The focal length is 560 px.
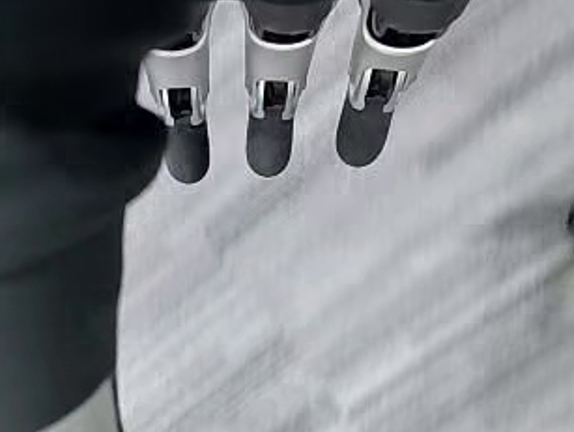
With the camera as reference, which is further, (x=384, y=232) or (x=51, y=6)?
(x=384, y=232)

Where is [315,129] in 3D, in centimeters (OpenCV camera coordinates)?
(2.9, -9.0, 59.7)

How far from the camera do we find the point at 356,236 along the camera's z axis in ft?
1.926

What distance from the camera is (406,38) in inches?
5.35

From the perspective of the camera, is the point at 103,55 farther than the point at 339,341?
No

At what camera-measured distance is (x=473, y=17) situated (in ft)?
1.845

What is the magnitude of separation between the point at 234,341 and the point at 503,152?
0.333 m

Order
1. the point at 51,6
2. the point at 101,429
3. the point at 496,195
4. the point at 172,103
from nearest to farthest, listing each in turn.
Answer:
1. the point at 51,6
2. the point at 101,429
3. the point at 172,103
4. the point at 496,195

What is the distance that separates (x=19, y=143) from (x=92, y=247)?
17mm

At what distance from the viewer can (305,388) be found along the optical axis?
0.602 m

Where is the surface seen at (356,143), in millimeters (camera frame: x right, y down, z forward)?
(21, -23, 179)

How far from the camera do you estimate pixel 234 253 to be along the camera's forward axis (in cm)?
61.5

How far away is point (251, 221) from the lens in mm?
611

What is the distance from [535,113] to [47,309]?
1.860 feet

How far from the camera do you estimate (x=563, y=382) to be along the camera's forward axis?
1.821ft

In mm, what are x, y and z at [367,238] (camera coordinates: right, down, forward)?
(81, 23, 585)

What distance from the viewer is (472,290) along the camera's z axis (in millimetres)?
570

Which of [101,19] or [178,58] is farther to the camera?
[178,58]

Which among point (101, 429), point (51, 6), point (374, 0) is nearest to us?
point (51, 6)

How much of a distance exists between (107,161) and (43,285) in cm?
1.4

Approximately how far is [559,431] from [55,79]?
24.20 inches

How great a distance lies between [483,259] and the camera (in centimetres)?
56.8

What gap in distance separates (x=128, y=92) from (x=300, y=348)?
566 mm
